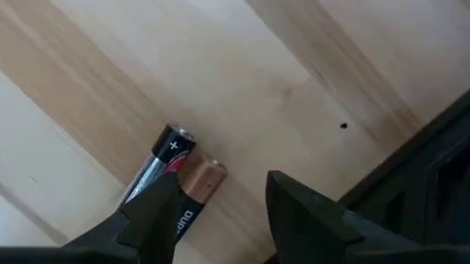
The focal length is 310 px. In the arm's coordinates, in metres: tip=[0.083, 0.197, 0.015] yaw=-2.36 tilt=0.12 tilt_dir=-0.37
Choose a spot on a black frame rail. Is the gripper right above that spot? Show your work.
Black frame rail: pixel (415, 159)
Spot straight below the gripper: (220, 168)
Gap right in the picture ≈ 0.076 m
Gap up in the picture ≈ 0.006 m
Picture right, in the arm's axes = (cos(yaw), sin(yaw)) = (cos(-2.36), sin(-2.36)) = (-0.710, -0.704)
Picture up, in the arm's axes = (-sin(yaw), cos(yaw)) = (0.704, -0.710)
Move = gap right × picture right + gap up × picture up = 0.076 × (-0.710, -0.704) + 0.006 × (0.704, -0.710) = (-0.050, -0.058) m
Target = tip + move = (0.083, 0.197) + (-0.050, -0.058) = (0.033, 0.139) m
Length of the move = √((-0.050)² + (-0.058)²) = 0.077 m
Lined up (within 0.02 m)? 0.077 ≥ 0.02, so no
